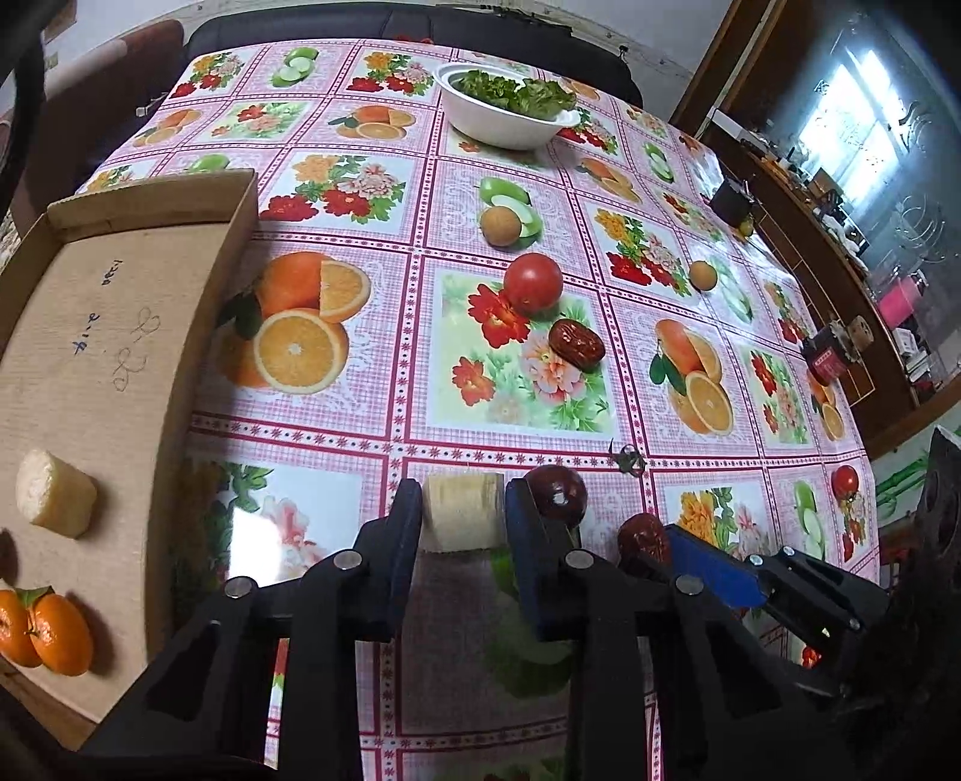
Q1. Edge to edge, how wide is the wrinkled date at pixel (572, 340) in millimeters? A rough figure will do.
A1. 20 millimetres.

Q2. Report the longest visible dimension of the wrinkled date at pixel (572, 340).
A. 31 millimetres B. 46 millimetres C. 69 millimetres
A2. A

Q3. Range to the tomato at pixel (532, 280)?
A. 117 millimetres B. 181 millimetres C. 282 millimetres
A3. B

